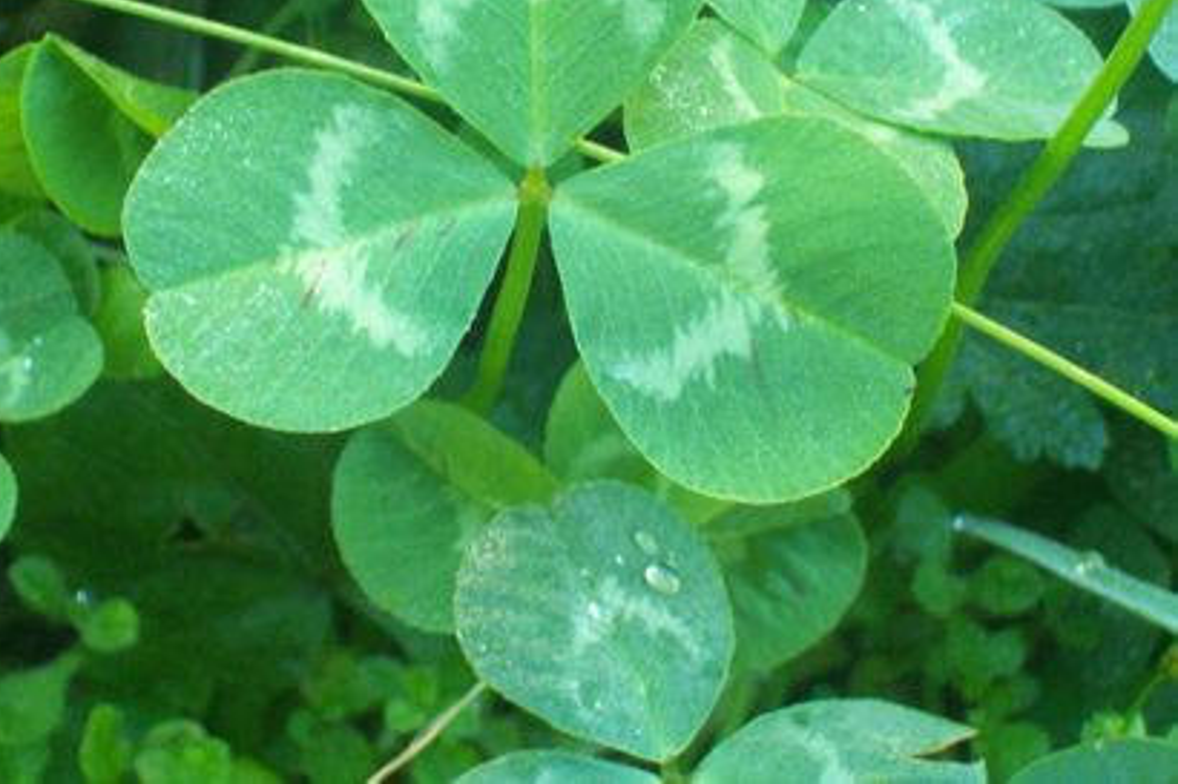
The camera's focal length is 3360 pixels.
need width of the small round leaf at (599, 618)
(Unit: millimeters) Approximately 15 millimetres
Can you estimate how wide the bright green leaflet at (754, 302) actually is in millimeters? Approximately 20 millimetres
